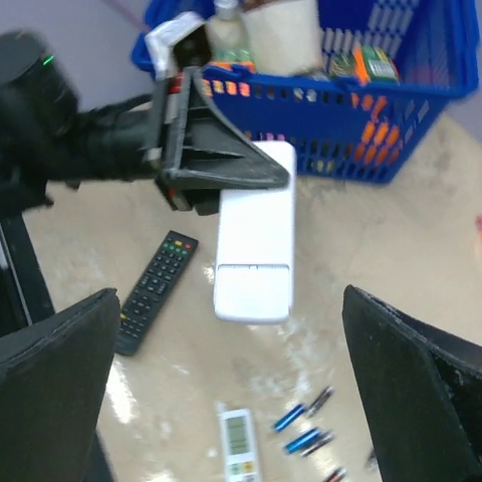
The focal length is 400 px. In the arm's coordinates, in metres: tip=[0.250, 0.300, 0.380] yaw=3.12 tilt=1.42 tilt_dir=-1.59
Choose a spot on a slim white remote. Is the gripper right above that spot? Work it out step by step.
Slim white remote: pixel (238, 441)
Spot straight below the gripper: (235, 419)
Error right in the image ~ 0.002 m
Error up in the image ~ -0.023 m
Image right, in the arm's axes = (cos(yaw), sin(yaw)) = (cos(3.12), sin(3.12)) = (-1.000, 0.022)
Image up, in the arm's axes = (-sin(yaw), cos(yaw)) = (-0.022, -1.000)
Move = error right * image right + error up * image up = 0.002 * (-1.000, 0.022) + (-0.023) * (-0.022, -1.000) = (-0.001, 0.023) m
Target = tip + move = (0.250, 0.300) + (-0.001, 0.023) = (0.249, 0.323) m
Distance to move = sqrt((-0.001)**2 + 0.023**2) = 0.023 m
Lined up (within 0.02 m)? 0.023 >= 0.02, so no
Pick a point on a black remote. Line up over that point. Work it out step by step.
Black remote: pixel (156, 285)
Spot straight below the gripper: (235, 419)
Error right in the image ~ -0.106 m
Error up in the image ~ 0.164 m
Image right, in the arm's axes = (cos(yaw), sin(yaw)) = (cos(3.12), sin(3.12)) = (-1.000, 0.022)
Image up, in the arm's axes = (-sin(yaw), cos(yaw)) = (-0.022, -1.000)
Move = error right * image right + error up * image up = -0.106 * (-1.000, 0.022) + 0.164 * (-0.022, -1.000) = (0.102, -0.166) m
Target = tip + move = (0.250, 0.300) + (0.102, -0.166) = (0.352, 0.134) m
Distance to move = sqrt(0.102**2 + (-0.166)**2) = 0.195 m
Already lined up (within 0.02 m)? 0.195 >= 0.02, so no
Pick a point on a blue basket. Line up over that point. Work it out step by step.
Blue basket: pixel (351, 131)
Spot straight below the gripper: (235, 419)
Error right in the image ~ 0.149 m
Error up in the image ~ 0.325 m
Image right, in the arm's axes = (cos(yaw), sin(yaw)) = (cos(3.12), sin(3.12)) = (-1.000, 0.022)
Image up, in the arm's axes = (-sin(yaw), cos(yaw)) = (-0.022, -1.000)
Move = error right * image right + error up * image up = 0.149 * (-1.000, 0.022) + 0.325 * (-0.022, -1.000) = (-0.156, -0.322) m
Target = tip + move = (0.250, 0.300) + (-0.156, -0.322) = (0.094, -0.022) m
Distance to move = sqrt((-0.156)**2 + (-0.322)**2) = 0.358 m
Already lined up (within 0.02 m)? 0.358 >= 0.02, so no
